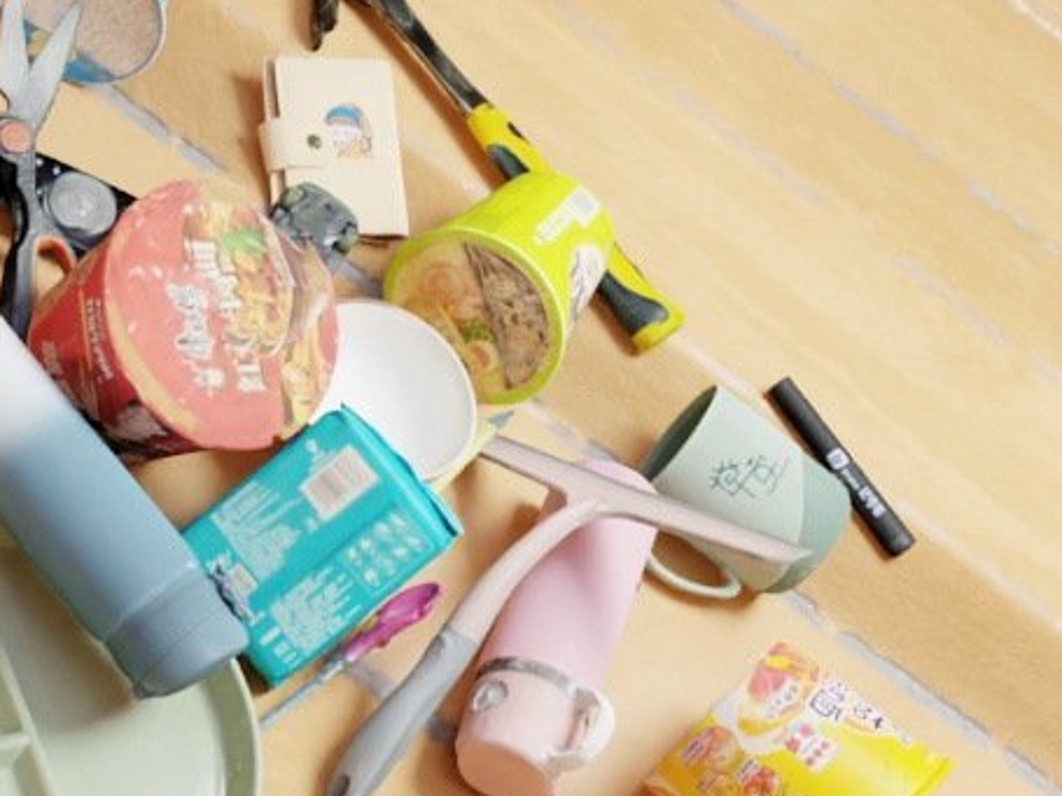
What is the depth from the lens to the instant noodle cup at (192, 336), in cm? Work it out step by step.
Edge pixels: (27, 336), (337, 334)
Real size across the line of sight ≈ 15.7 cm
Size in pixels = √((337 − 27)² + (336 − 334)²) = 310 px
Focal length ≈ 2140 px
Depth = focal length × real size / size in pixels = 2140 × 15.7 / 310 = 108.4 cm
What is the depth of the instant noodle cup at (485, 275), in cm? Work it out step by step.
Edge pixels: (446, 343), (601, 204)
Real size across the line of sight ≈ 12.1 cm
Size in pixels = √((601 − 446)² + (343 − 204)²) = 208 px
Depth = focal length × real size / size in pixels = 2140 × 12.1 / 208 = 124.5 cm
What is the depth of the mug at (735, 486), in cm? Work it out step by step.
Edge pixels: (654, 443), (814, 570)
Real size across the line of sight ≈ 11.8 cm
Size in pixels = √((814 − 654)² + (570 − 443)²) = 204 px
Depth = focal length × real size / size in pixels = 2140 × 11.8 / 204 = 123.8 cm
